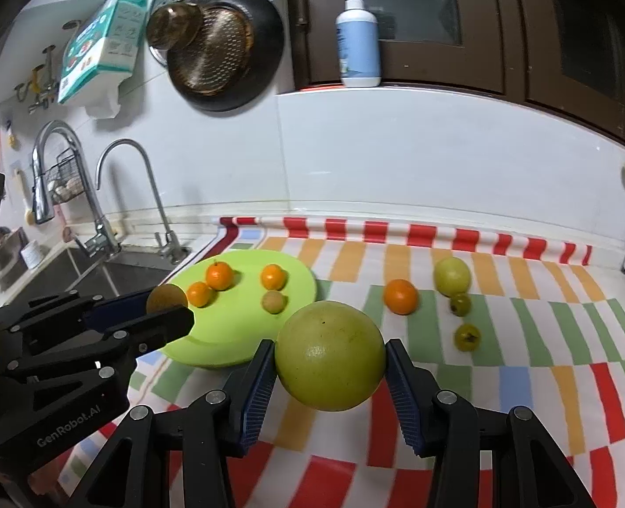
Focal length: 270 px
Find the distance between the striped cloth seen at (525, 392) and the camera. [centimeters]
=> 17.6cm
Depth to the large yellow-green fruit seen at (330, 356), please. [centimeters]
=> 9.3cm
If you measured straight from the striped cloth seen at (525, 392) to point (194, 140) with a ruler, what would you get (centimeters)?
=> 62.5cm
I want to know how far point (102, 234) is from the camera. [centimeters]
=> 53.9cm
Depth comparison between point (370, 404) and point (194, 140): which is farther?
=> point (194, 140)
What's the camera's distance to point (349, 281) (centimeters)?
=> 36.0cm
